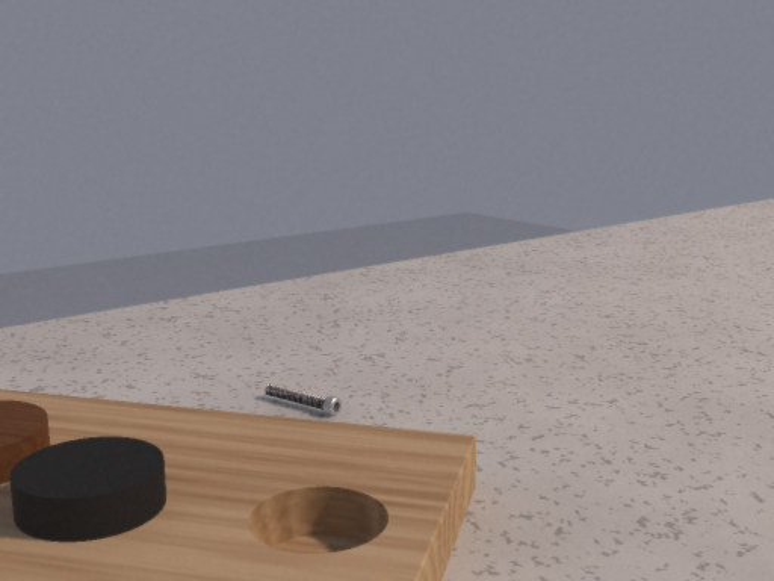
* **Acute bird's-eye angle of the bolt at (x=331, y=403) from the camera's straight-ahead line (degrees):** 55
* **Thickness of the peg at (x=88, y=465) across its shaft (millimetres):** 32
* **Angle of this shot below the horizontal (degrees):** 14
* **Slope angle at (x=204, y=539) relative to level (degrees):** 0
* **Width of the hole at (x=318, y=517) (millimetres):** 30
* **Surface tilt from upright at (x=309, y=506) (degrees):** 0
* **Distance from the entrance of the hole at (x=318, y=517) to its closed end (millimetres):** 12
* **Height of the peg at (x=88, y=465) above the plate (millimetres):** 10
